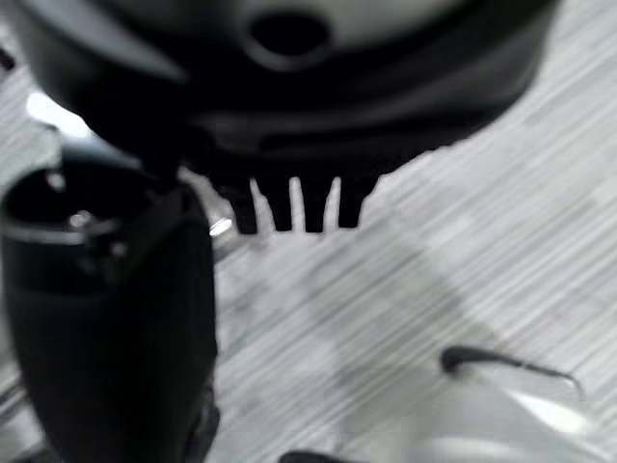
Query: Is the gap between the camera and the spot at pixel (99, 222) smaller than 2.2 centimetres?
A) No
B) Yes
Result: A
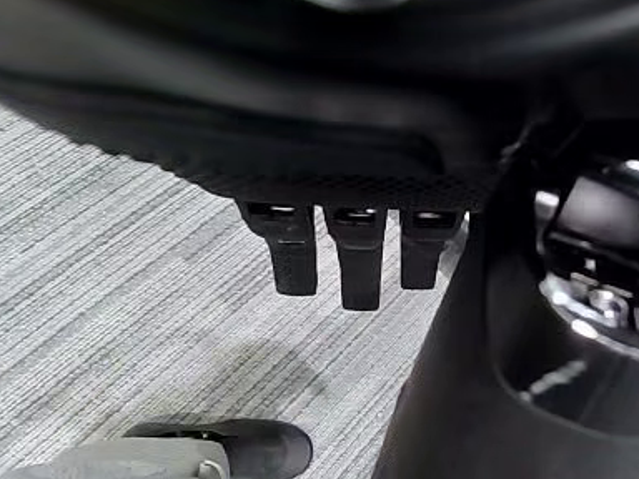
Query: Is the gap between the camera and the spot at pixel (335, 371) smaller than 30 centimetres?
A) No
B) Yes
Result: A
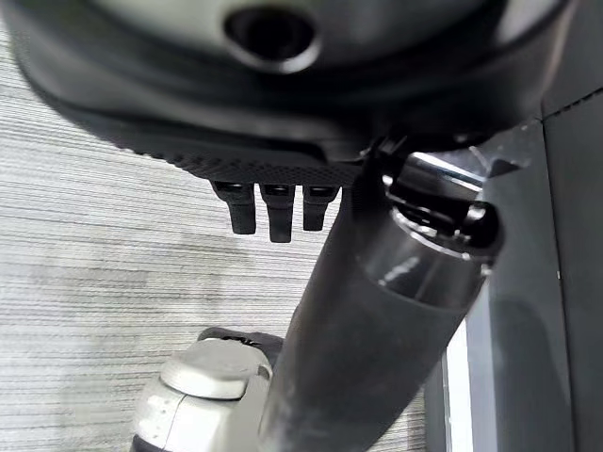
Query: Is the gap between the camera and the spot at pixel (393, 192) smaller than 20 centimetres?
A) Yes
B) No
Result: A
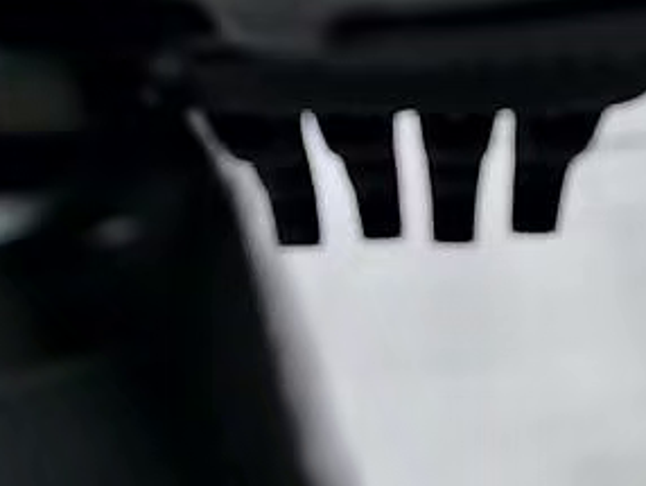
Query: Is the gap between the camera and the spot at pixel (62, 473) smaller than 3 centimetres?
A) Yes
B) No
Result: B
